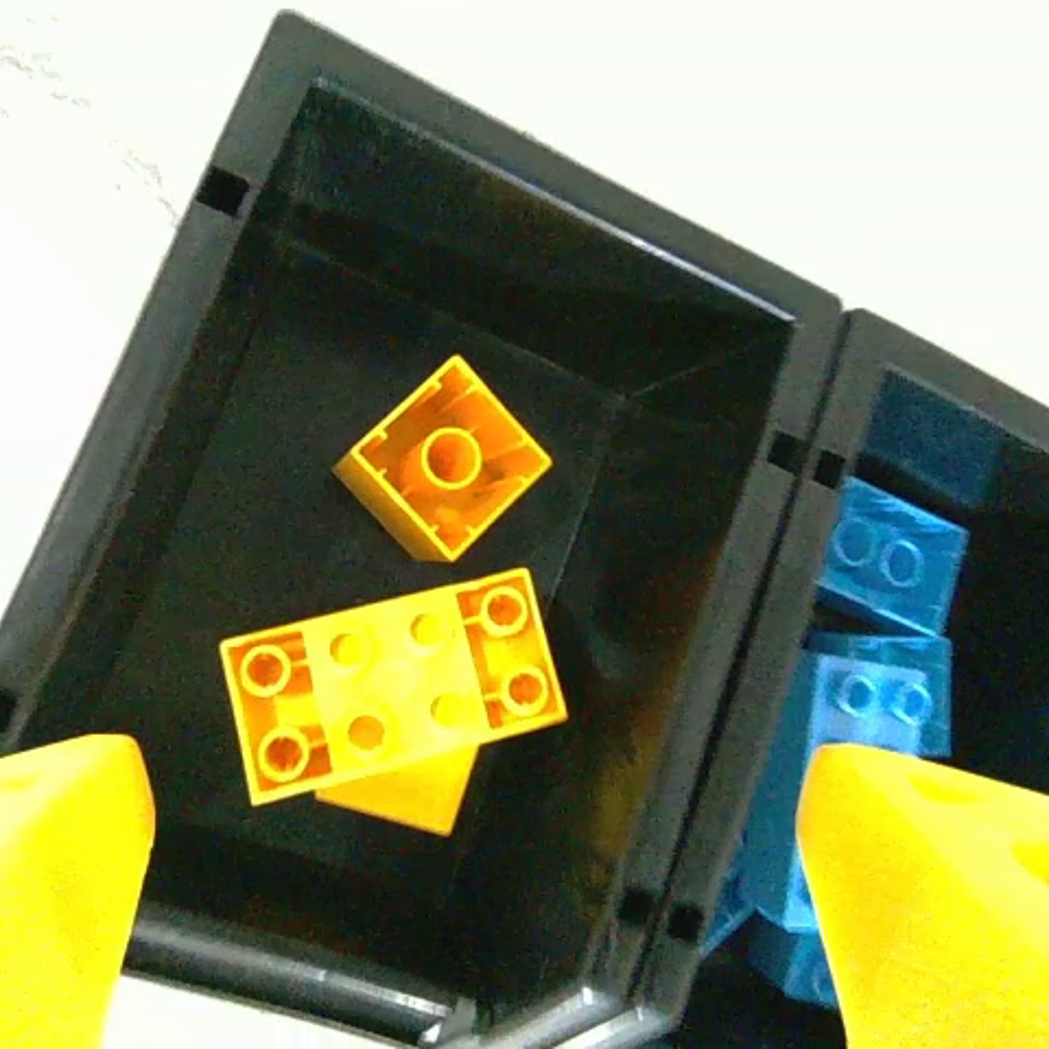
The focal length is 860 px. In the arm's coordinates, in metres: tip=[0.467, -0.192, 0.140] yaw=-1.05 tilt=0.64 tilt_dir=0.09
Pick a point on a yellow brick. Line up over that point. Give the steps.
Yellow brick: at (385, 687)
Spot straight below the gripper: (363, 690)
Offset right in the picture ≈ 0.004 m
Offset up in the picture ≈ 0.000 m
Picture right, in the arm's axes = (cos(yaw), sin(yaw)) = (cos(-1.05), sin(-1.05)) = (0.498, -0.867)
Picture up, in the arm's axes = (-sin(yaw), cos(yaw)) = (0.867, 0.498)
Move = offset right · picture right + offset up · picture up = 0.004 · (0.498, -0.867) + 0.000 · (0.867, 0.498) = (0.002, -0.003) m
New position = tip + move = (0.467, -0.192) + (0.002, -0.003) = (0.469, -0.195) m
Length of the move = √(0.002² + (-0.003)²) = 0.004 m
Lined up already (within 0.02 m)? 0.004 < 0.02, so yes
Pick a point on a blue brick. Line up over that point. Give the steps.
Blue brick: at (894, 556)
Spot straight below the gripper: (363, 690)
Offset right in the picture ≈ 0.148 m
Offset up in the picture ≈ 0.028 m
Picture right, in the arm's axes = (cos(yaw), sin(yaw)) = (cos(-1.05), sin(-1.05)) = (0.498, -0.867)
Picture up, in the arm's axes = (-sin(yaw), cos(yaw)) = (0.867, 0.498)
Move = offset right · picture right + offset up · picture up = 0.148 · (0.498, -0.867) + 0.028 · (0.867, 0.498) = (0.098, -0.114) m
New position = tip + move = (0.467, -0.192) + (0.098, -0.114) = (0.565, -0.306) m
Length of the move = √(0.098² + (-0.114)²) = 0.150 m
Lined up already (within 0.02 m)? 0.150 ≥ 0.02, so no
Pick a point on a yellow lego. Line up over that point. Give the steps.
Yellow lego: at (449, 460)
Spot straight below the gripper: (363, 690)
Offset right in the picture ≈ 0.023 m
Offset up in the picture ≈ 0.050 m
Picture right, in the arm's axes = (cos(yaw), sin(yaw)) = (cos(-1.05), sin(-1.05)) = (0.498, -0.867)
Picture up, in the arm's axes = (-sin(yaw), cos(yaw)) = (0.867, 0.498)
Move = offset right · picture right + offset up · picture up = 0.023 · (0.498, -0.867) + 0.050 · (0.867, 0.498) = (0.055, 0.005) m
New position = tip + move = (0.467, -0.192) + (0.055, 0.005) = (0.522, -0.187) m
Length of the move = √(0.055² + 0.005²) = 0.055 m
Lined up already (within 0.02 m)? 0.055 ≥ 0.02, so no
